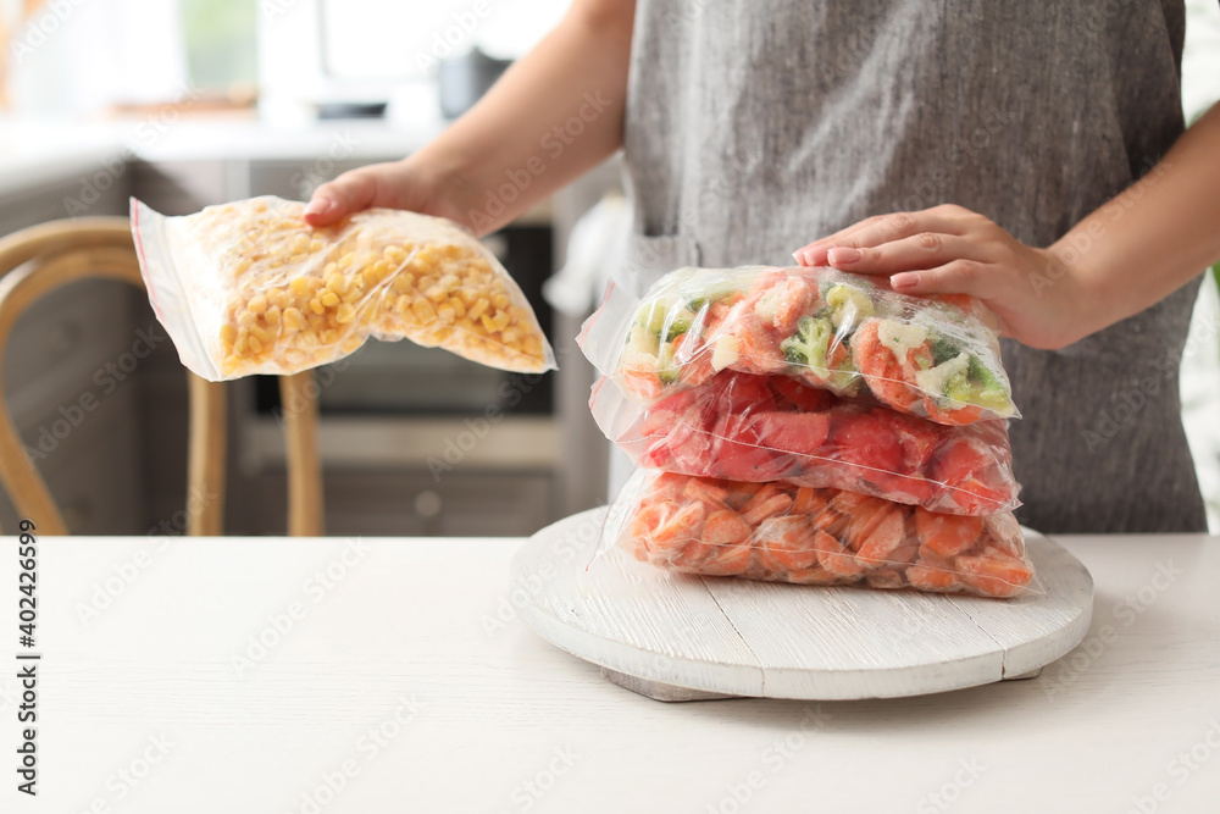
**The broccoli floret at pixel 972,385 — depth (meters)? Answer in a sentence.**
The distance from the camera to the broccoli floret at pixel 972,385 is 0.854 meters.

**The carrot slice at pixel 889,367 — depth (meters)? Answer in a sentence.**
The distance from the camera to the carrot slice at pixel 889,367 is 0.851 meters.

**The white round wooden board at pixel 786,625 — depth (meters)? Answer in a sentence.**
The distance from the camera to the white round wooden board at pixel 786,625 is 0.857 meters.

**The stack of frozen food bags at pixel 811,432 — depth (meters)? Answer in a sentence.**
The distance from the camera to the stack of frozen food bags at pixel 811,432 is 0.879 meters.

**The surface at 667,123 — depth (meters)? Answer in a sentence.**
The distance from the camera to the surface at 667,123 is 1.221 meters.

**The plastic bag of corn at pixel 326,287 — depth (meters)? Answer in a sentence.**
The distance from the camera to the plastic bag of corn at pixel 326,287 is 0.912 meters.

